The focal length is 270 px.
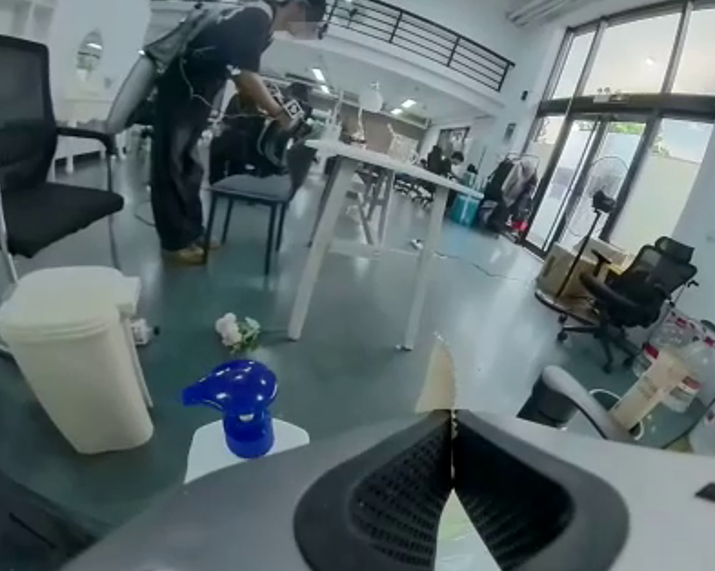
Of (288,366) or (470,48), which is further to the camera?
(470,48)

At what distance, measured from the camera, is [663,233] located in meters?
1.621

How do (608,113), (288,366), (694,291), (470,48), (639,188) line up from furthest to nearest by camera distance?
(470,48)
(608,113)
(639,188)
(694,291)
(288,366)

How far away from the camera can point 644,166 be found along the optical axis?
181.7cm

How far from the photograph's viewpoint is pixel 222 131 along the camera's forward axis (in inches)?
87.47

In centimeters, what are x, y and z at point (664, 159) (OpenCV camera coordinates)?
(314.7, -141.0, 156.0)

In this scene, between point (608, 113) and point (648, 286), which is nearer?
point (648, 286)

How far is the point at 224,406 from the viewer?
135 millimetres

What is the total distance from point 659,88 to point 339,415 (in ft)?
14.465

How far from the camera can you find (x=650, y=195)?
1765 millimetres

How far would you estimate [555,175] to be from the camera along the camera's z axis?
3185 millimetres

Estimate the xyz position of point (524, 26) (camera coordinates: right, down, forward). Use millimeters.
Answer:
(2978, -5449, 3593)

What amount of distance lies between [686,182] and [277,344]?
3.672 meters

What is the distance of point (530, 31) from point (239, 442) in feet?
23.111

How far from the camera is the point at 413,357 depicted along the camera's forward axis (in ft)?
3.780

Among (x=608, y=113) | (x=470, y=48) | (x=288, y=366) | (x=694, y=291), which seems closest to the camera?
(x=288, y=366)

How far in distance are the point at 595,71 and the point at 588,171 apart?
1.775m

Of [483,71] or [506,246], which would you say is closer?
[506,246]

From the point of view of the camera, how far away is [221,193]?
4.199 feet

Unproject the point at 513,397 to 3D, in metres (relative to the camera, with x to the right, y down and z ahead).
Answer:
(0.644, 0.499, 1.001)

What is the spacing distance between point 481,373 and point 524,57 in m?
6.031

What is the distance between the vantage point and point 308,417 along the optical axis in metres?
0.822

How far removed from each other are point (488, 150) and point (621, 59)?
9.367 feet
